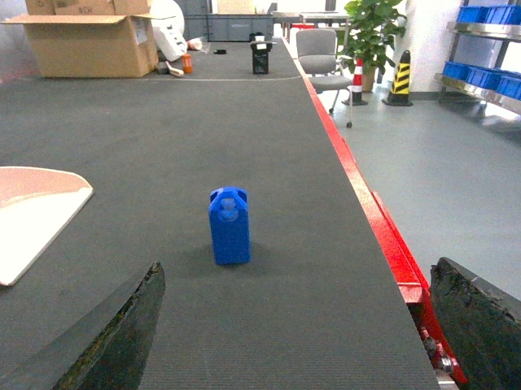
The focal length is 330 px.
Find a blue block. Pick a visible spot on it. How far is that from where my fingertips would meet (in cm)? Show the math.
Where the fingertips would meet: at (294, 274), depth ≈ 10.1 cm
Blue block: at (229, 227), depth ≈ 38.5 cm
Forward = object depth - fingertip depth = 38.5 - 10.1 = 28.4 cm
Right of the fingertips ≈ -5.1 cm
Down from the fingertips ≈ 0.8 cm
Distance = √(forward² + right² + down²) = √(28.4² + (-5.1)² + 0.8²) = 28.9 cm
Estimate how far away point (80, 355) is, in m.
0.06
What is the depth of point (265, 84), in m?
1.36
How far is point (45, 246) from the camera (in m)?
0.45
